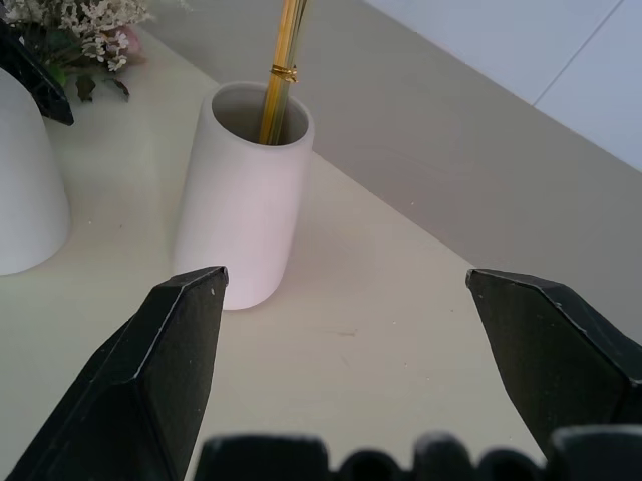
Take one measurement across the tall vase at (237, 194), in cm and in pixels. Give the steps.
Real size ≈ 6.7 cm
Edge pixels: (184, 183), (298, 208)
Apparent size = √((298 - 184)² + (208 - 183)²) = 117 px
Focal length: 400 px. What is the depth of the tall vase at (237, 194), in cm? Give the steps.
Distance from the camera = focal length · real size / apparent size = 400 · 6.7 / 117 = 22.9 cm
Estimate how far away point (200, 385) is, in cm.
8.2
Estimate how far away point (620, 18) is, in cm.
51.4
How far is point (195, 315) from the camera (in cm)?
7.9
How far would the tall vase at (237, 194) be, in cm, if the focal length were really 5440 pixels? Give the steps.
Distance from the camera = focal length · real size / apparent size = 5440 · 6.7 / 117 = 311.5 cm
